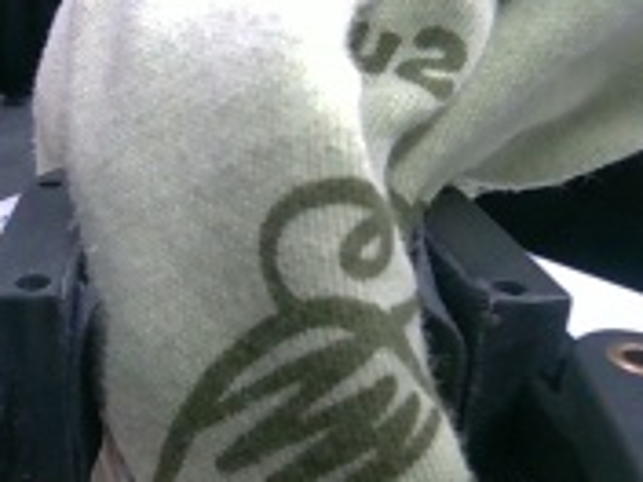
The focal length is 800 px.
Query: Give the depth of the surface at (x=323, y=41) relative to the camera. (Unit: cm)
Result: 7.4
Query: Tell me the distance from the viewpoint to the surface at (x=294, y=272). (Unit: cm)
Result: 7.2
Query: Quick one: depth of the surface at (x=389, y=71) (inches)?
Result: 3.2
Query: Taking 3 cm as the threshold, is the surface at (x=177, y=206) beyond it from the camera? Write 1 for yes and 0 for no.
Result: 1
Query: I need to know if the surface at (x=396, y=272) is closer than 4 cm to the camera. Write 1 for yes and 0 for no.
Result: 0
